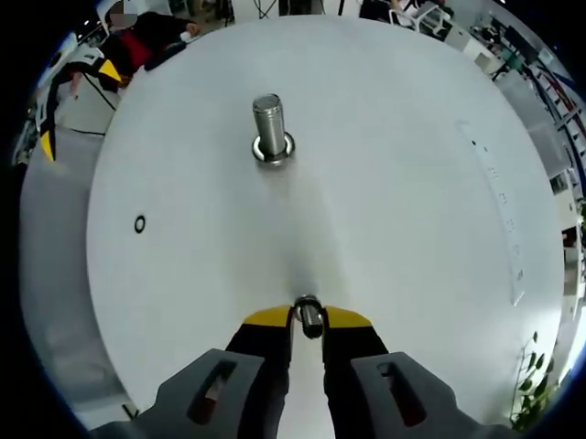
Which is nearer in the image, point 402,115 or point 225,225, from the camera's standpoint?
point 225,225

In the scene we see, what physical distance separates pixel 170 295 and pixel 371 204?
7.63 inches

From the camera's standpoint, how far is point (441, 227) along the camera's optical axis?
6.05 inches

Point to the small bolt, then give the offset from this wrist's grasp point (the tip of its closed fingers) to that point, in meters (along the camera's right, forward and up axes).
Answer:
[309,312], offset (0.002, -0.011, 0.005)

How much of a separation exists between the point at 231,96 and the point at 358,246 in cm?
21.8

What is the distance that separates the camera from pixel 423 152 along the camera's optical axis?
0.567 ft

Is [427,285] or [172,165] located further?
[172,165]

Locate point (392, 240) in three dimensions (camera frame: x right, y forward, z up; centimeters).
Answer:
(7.7, 15.0, -1.4)

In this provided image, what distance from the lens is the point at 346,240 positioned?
0.492ft

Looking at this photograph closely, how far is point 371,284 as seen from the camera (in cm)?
14.2

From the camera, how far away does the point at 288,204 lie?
0.512ft

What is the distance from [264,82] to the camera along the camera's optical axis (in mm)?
193

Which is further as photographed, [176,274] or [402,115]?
[402,115]

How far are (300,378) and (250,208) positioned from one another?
0.148m

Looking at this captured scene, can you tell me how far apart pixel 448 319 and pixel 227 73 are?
0.402 metres

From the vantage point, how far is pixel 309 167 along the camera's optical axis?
0.538 ft

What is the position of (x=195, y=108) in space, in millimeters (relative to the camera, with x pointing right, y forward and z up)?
(-129, 184, 142)

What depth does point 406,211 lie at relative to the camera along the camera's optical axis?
15.6 centimetres
